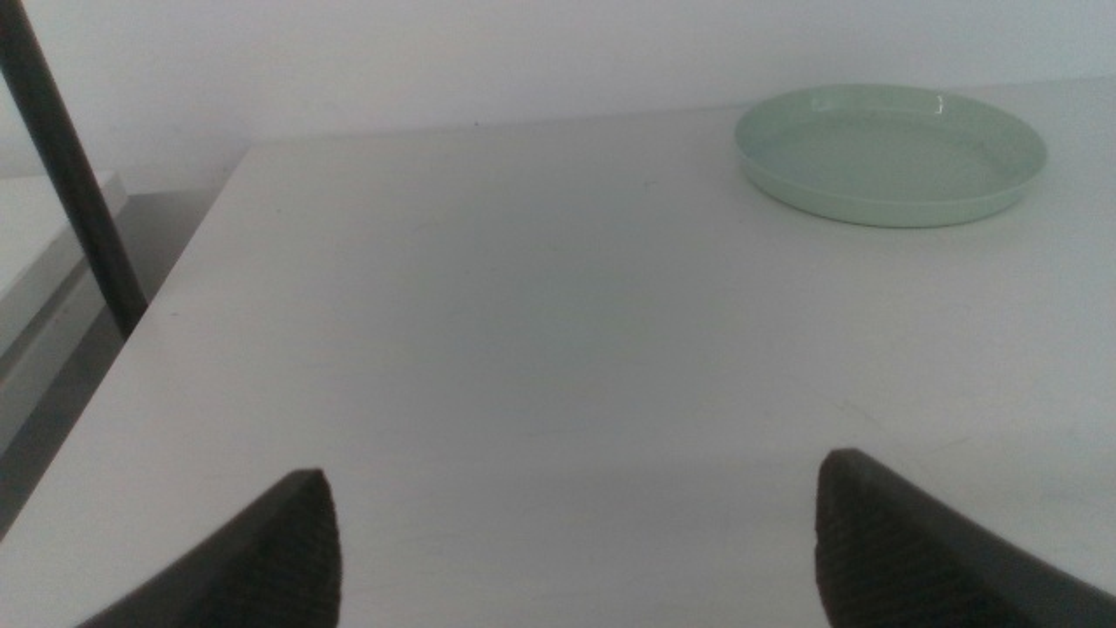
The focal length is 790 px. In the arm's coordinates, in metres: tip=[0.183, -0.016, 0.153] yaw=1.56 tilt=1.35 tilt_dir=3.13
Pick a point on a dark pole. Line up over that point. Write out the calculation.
Dark pole: pixel (72, 166)
Where the gripper would land: below the picture
Offset right in the picture ≈ -0.230 m
Offset up in the picture ≈ 0.268 m
Picture right, in the arm's axes = (cos(yaw), sin(yaw)) = (cos(1.56), sin(1.56)) = (0.011, 1.000)
Picture up, in the arm's axes = (-sin(yaw), cos(yaw)) = (-1.000, 0.011)
Move = offset right · picture right + offset up · picture up = -0.230 · (0.011, 1.000) + 0.268 · (-1.000, 0.011) = (-0.271, -0.227) m
Target = tip + move = (0.183, -0.016) + (-0.271, -0.227) = (-0.088, -0.243) m
Distance to move = √((-0.271)² + (-0.227)²) = 0.354 m
Lined up before moving (within 0.02 m)? 0.354 ≥ 0.02, so no
